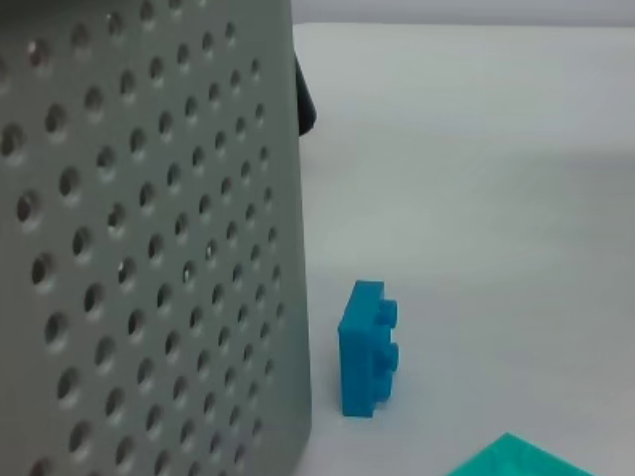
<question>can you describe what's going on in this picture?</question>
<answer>a grey surface covered in rows of small round holes or dimples fills the left side, with a bit of something black poking out behind it. next to it on a pale, plain surface is a blue toy brick lying on its side with its studs facing right. part of a flat turquoise-green object shows at the bottom edge.</answer>
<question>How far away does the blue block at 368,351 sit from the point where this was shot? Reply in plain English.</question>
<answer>It's 29.2 cm away.</answer>
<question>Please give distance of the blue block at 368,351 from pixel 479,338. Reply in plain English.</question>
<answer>Close to 6.4 cm.</answer>
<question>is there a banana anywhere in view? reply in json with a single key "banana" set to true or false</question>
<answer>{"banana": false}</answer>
